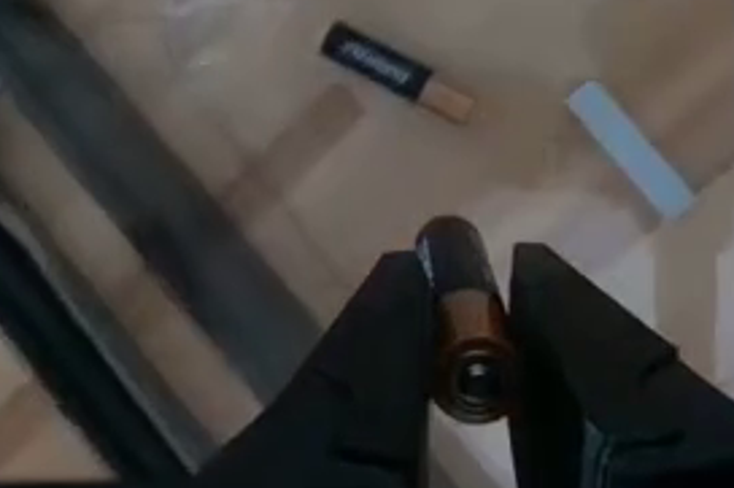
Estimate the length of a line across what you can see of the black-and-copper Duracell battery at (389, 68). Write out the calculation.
Physical span ~ 4.1 cm
Opposite edges: (325, 36), (469, 108)
Apparent span = sqrt((469 - 325)**2 + (108 - 36)**2) = 161 px
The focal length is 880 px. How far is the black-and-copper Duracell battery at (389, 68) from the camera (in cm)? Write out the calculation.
Distance from the camera = focal length * physical span / apparent span = 880 * 4.1 / 161 = 22.4 cm
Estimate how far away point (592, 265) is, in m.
0.221
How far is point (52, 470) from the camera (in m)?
0.286
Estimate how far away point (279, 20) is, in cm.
24.0
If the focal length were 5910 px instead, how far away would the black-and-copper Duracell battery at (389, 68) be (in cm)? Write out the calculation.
Distance from the camera = focal length * physical span / apparent span = 5910 * 4.1 / 161 = 150.5 cm
